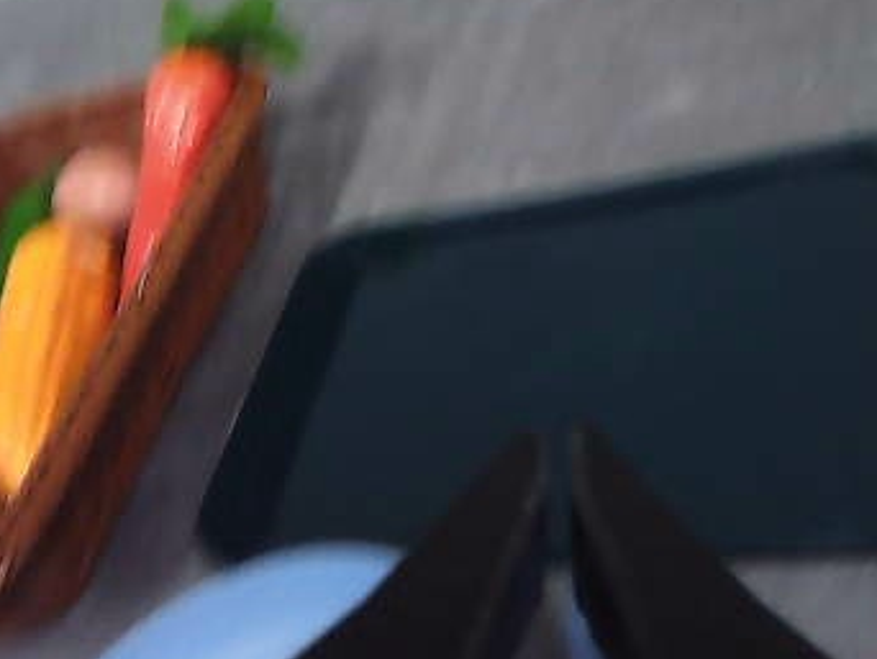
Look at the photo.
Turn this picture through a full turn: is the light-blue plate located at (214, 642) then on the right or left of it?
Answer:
Left.
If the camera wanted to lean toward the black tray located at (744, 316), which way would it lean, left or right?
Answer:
Right.
